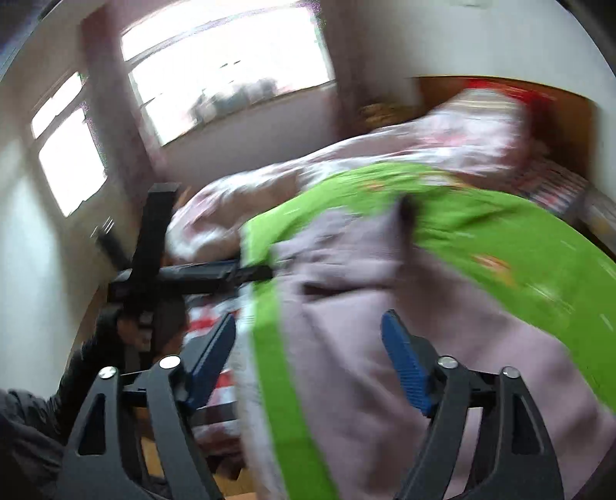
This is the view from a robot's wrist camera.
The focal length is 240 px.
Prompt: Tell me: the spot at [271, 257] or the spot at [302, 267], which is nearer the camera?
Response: The spot at [302, 267]

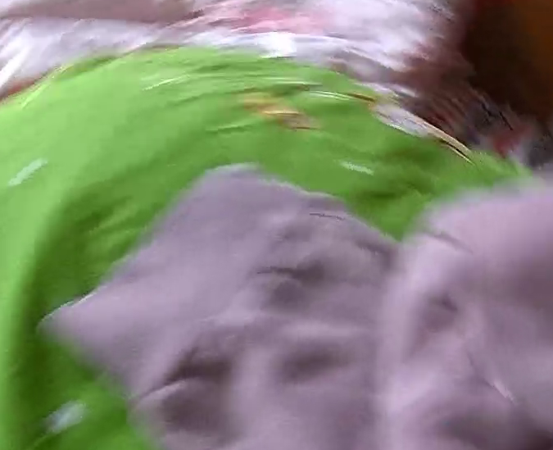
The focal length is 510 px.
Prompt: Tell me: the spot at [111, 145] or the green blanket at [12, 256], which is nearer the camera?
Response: The green blanket at [12, 256]

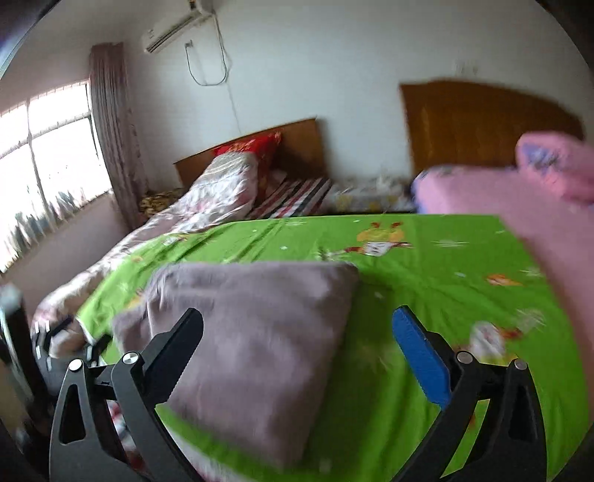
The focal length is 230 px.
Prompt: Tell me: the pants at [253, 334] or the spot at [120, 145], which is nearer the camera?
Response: The pants at [253, 334]

